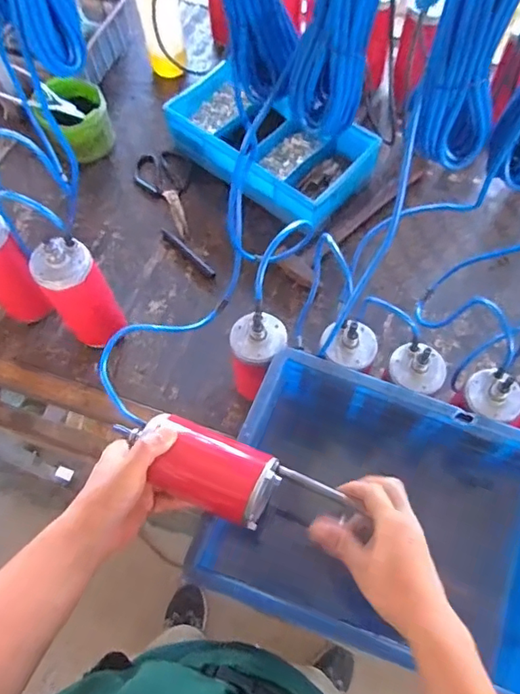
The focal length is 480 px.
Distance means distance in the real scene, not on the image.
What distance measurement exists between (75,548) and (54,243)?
38.2cm

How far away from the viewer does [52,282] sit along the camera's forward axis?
0.643 m

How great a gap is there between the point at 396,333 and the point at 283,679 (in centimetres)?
52.3

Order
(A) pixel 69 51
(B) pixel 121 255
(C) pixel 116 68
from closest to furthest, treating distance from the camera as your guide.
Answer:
(A) pixel 69 51 < (B) pixel 121 255 < (C) pixel 116 68

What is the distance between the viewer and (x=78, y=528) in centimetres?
45.1

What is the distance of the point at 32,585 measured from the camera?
419mm

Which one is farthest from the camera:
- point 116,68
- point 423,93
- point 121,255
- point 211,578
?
point 116,68

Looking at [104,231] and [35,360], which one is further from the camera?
[104,231]

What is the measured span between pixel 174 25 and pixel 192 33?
0.658 ft

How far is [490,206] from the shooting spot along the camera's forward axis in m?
0.885

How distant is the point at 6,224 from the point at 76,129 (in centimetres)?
29.2

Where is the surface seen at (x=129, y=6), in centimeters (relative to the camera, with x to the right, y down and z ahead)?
(-25.0, -65.8, 106.4)

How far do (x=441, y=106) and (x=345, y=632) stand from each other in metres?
0.526

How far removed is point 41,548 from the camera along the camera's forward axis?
441 mm

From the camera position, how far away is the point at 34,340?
0.804 metres

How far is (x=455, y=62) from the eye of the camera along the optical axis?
40.8 cm

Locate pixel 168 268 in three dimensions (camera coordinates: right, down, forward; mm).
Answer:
(-149, -125, 849)

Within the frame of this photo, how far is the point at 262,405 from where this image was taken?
0.590m

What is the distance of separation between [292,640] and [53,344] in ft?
3.001

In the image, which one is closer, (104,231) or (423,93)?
(423,93)

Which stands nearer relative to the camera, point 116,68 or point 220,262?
point 220,262

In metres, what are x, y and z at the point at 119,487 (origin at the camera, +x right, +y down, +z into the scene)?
(-0.133, 0.138, 0.466)

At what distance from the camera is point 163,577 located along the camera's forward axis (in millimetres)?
1255
